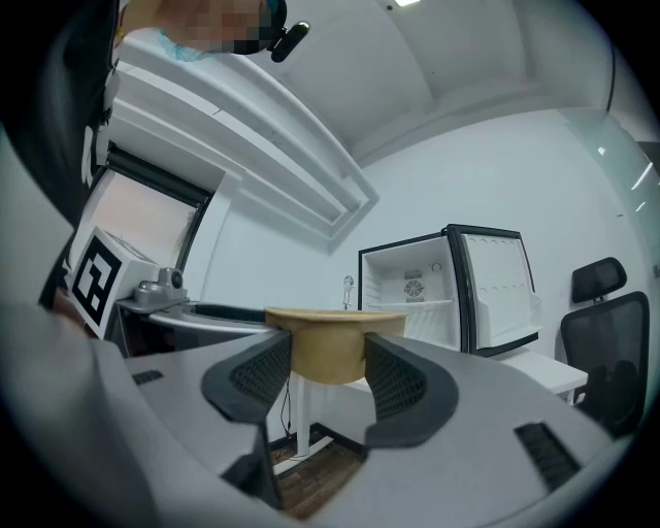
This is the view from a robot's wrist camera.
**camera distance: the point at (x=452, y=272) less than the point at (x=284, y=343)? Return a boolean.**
false

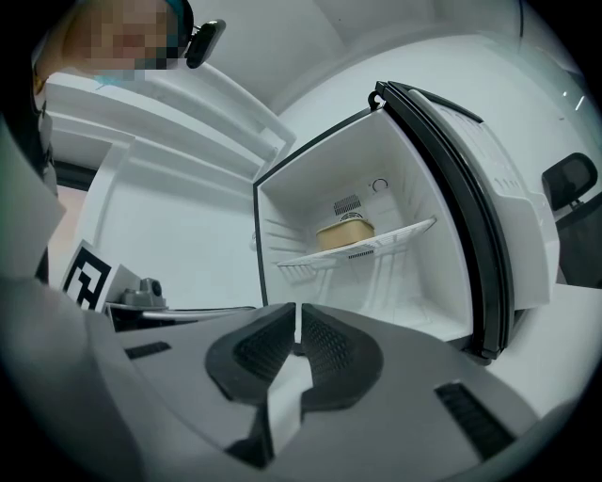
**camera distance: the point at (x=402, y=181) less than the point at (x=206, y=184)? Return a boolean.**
true

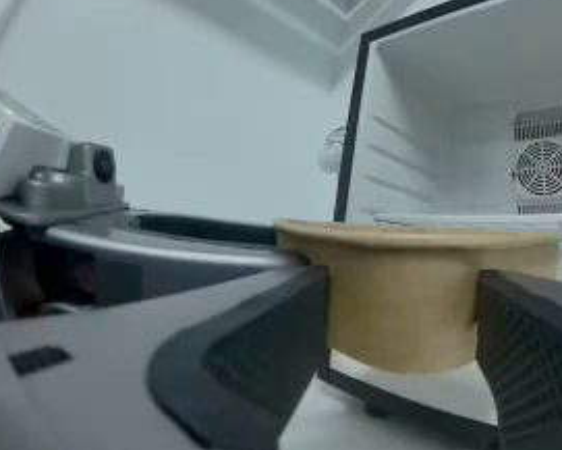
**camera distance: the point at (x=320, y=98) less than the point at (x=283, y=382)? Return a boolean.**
false

